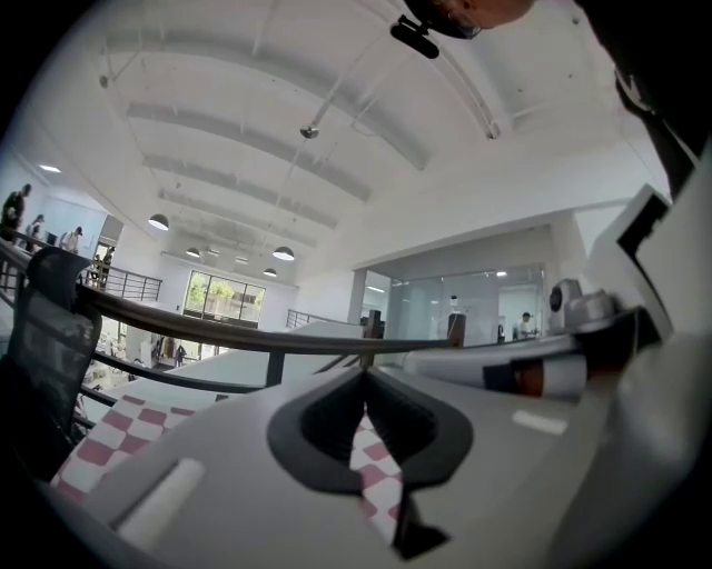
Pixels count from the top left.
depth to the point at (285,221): 4.28 metres.
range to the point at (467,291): 3.36 metres.
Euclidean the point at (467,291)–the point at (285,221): 4.94 metres.
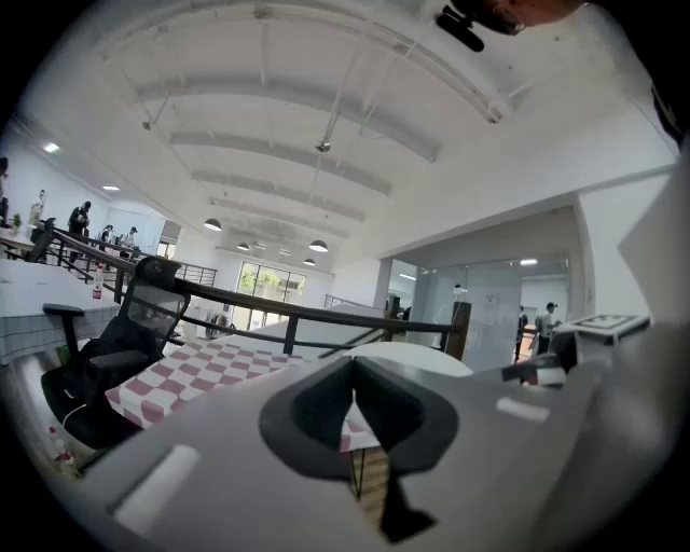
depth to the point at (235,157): 2.84 metres.
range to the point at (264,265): 5.59 metres.
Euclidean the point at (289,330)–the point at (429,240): 2.28 metres.
